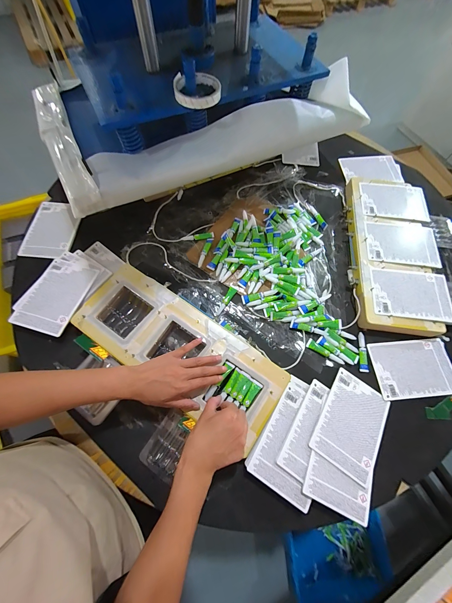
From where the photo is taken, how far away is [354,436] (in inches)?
17.61

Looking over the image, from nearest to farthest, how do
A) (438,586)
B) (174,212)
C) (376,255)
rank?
1. (438,586)
2. (376,255)
3. (174,212)

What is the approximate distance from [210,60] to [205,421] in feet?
2.317

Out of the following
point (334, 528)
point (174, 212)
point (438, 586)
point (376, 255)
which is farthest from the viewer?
point (334, 528)

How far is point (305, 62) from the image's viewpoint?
51.8 centimetres

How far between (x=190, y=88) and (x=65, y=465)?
0.680 meters

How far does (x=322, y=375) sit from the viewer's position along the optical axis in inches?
19.73

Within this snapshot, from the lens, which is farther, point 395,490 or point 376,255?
point 376,255

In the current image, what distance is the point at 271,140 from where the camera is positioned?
1.752ft

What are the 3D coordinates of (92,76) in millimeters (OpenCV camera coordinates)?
(-295, -496, 541)

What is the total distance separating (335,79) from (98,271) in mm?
681

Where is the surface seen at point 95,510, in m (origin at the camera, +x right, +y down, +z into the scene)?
(-0.176, 0.282, 0.330)

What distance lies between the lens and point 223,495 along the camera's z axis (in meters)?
0.423

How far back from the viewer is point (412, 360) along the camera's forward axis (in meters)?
0.520

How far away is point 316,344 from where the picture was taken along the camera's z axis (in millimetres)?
527

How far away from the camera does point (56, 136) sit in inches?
21.22

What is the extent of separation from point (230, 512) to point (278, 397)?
20.4 centimetres

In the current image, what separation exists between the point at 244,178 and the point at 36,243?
0.567 metres

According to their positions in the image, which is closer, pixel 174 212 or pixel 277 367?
pixel 277 367

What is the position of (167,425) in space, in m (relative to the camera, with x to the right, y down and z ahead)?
(-0.109, 0.232, 0.458)

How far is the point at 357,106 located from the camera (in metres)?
0.564

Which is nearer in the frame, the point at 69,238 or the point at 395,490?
the point at 395,490

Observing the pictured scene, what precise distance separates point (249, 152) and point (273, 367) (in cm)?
45.7
